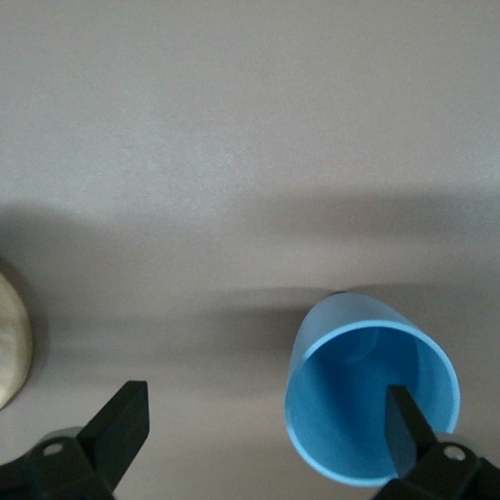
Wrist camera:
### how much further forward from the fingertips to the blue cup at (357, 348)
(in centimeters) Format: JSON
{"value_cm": 11.7}

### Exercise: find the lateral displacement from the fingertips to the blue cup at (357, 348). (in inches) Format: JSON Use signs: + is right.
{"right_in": 2.2}

